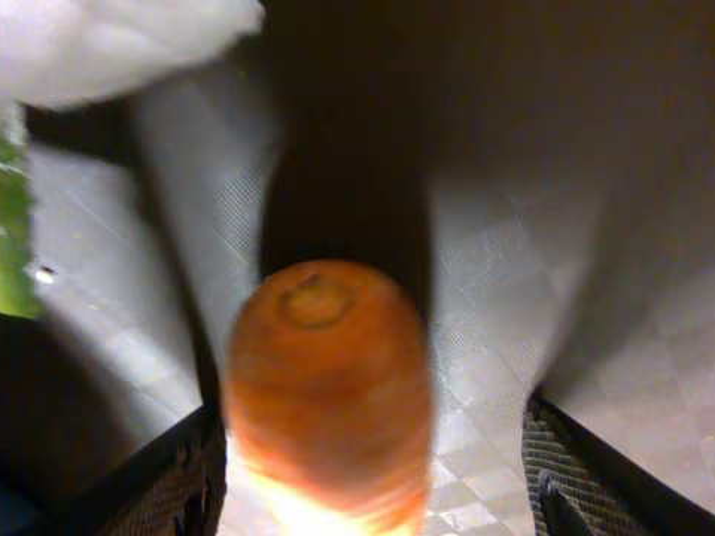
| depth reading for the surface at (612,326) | 8.1 cm |
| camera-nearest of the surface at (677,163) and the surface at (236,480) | the surface at (677,163) |
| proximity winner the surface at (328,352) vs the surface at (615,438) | the surface at (328,352) |
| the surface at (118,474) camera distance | 6.5 cm |
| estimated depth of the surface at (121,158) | 6.2 cm |
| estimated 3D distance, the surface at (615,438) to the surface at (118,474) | 9.4 cm |
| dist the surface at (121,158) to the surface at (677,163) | 7.2 cm |
